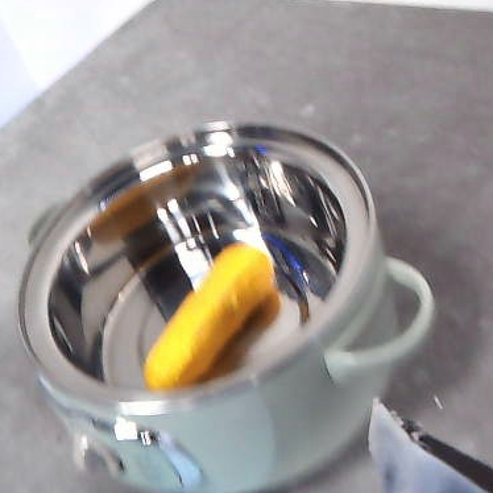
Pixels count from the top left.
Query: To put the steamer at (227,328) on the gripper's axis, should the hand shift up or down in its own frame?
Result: down
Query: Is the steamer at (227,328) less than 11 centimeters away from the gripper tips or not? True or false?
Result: false
